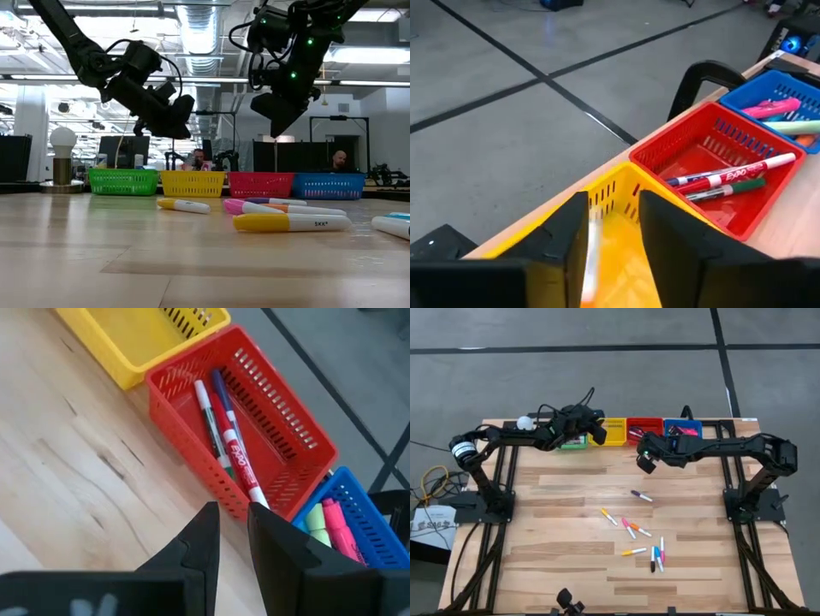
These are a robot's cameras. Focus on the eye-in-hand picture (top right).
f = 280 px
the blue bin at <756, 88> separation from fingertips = 36.8 cm.
